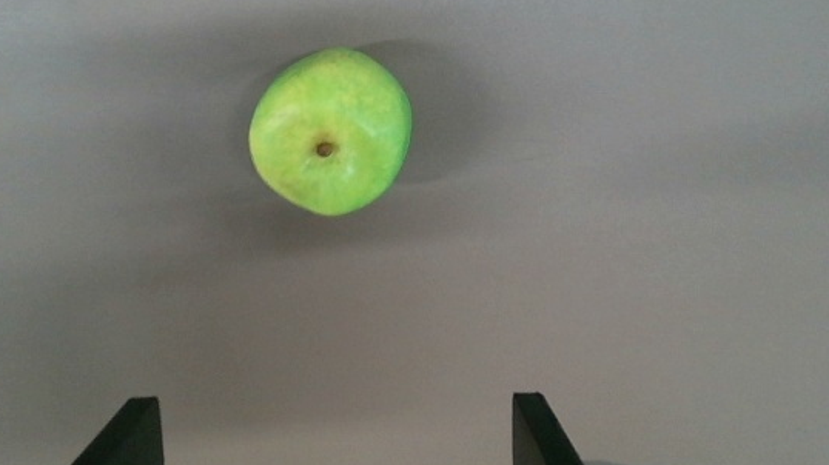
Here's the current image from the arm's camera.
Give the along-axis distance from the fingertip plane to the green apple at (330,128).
12.4 centimeters
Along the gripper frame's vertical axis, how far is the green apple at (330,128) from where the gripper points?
7.4 centimeters up
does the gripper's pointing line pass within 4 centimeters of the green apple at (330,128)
No
